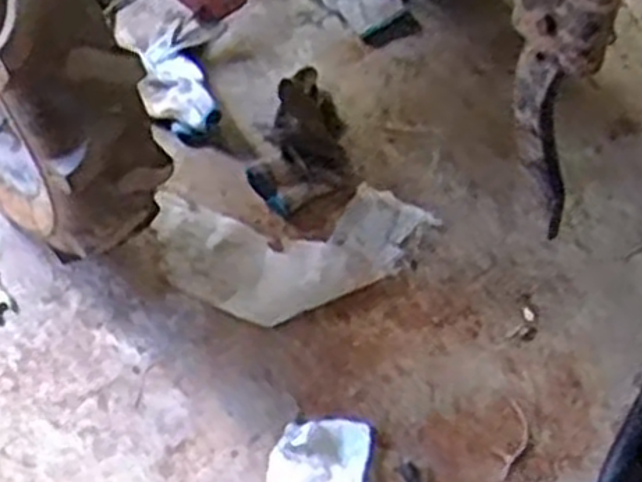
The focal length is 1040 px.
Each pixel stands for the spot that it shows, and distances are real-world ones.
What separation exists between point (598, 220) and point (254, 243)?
0.46 m

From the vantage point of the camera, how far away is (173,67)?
1.38m

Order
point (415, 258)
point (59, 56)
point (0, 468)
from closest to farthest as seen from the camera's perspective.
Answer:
point (59, 56), point (0, 468), point (415, 258)

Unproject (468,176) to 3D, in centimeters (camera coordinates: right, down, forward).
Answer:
(19.7, -8.6, 140.3)

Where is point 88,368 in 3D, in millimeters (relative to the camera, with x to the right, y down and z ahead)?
(-258, 141, 1138)

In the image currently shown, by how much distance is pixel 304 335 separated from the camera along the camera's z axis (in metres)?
1.19

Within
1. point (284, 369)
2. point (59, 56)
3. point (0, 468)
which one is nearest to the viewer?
point (59, 56)

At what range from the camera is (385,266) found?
1265mm

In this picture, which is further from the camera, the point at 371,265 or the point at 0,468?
the point at 371,265

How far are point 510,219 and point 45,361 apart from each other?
0.60 metres

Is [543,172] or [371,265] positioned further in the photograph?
[371,265]

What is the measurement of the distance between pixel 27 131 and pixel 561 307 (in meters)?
0.70

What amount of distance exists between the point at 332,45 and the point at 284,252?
0.37m

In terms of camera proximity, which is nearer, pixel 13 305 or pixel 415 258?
pixel 13 305

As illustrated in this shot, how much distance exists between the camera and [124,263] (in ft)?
4.00

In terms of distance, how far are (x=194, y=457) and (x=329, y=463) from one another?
144mm

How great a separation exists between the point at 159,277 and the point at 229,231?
10.9cm

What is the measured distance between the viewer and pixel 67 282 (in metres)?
1.20

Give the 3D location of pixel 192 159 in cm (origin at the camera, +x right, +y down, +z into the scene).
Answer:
(-16.1, -10.2, 129.9)

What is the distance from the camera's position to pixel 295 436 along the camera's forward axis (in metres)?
1.08

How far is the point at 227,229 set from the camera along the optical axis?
127.8 cm

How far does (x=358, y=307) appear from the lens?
1226mm

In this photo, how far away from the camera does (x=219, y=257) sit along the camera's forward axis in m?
1.26
